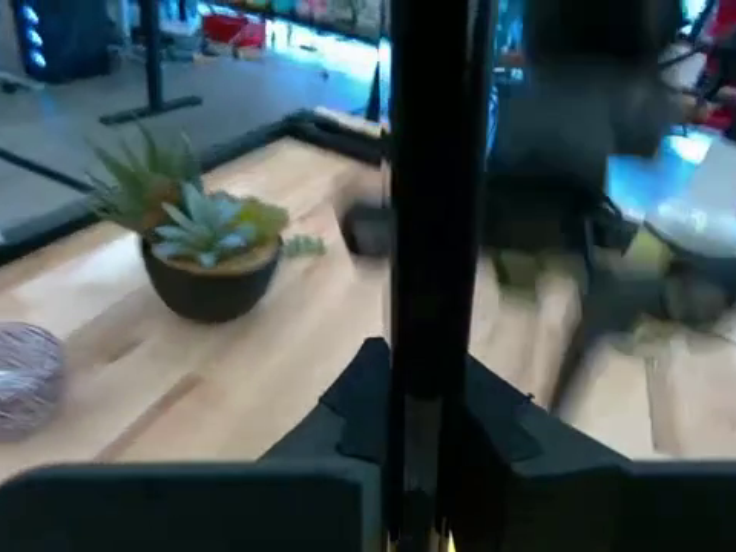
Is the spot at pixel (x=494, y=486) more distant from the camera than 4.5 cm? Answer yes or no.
Yes.
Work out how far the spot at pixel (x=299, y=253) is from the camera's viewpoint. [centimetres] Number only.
50.2
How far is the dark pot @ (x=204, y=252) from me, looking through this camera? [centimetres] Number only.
33.8
